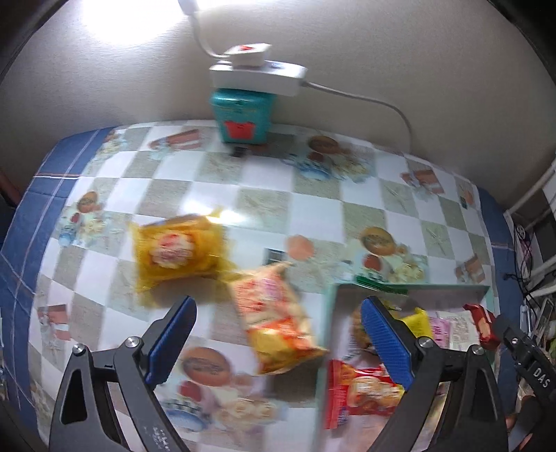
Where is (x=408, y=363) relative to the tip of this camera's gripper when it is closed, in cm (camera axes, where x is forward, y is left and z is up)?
(-7.2, -4.9, -1.2)

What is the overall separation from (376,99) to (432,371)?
35.7 cm

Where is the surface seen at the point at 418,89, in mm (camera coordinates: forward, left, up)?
(223, -229, 241)

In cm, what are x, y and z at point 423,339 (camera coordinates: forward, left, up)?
(6.7, -6.1, -4.2)

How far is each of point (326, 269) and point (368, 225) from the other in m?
0.088

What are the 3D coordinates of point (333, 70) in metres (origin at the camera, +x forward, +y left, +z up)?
(0.234, -0.082, 0.247)

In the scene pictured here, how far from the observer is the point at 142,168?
0.887 ft

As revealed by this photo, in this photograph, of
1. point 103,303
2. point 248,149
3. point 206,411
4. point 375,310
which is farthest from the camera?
point 248,149

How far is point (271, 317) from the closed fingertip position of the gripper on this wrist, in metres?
0.049

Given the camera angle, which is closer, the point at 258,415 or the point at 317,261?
the point at 258,415

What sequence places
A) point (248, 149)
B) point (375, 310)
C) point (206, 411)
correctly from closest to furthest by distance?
point (375, 310), point (206, 411), point (248, 149)

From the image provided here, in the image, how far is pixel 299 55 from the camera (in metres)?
0.220

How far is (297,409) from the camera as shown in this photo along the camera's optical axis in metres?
0.160

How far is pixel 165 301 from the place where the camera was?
195 millimetres

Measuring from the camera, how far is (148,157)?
0.924ft

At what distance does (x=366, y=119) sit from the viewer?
0.984 feet

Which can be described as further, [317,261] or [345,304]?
[317,261]

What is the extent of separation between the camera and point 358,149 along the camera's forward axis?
31.7cm

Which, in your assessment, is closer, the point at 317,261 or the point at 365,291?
the point at 365,291

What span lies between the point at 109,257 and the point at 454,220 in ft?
1.747

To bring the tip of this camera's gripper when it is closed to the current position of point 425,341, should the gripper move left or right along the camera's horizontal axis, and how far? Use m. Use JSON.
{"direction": "right", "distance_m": 0.062}

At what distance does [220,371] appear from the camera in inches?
6.78

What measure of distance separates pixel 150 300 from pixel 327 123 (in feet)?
1.204

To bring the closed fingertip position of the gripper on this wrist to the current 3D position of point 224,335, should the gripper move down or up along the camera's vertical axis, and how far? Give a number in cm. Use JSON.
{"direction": "down", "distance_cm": 5.9}

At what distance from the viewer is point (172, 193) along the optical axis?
254 mm

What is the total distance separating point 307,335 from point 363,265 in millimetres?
115

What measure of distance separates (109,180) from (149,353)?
32.3cm
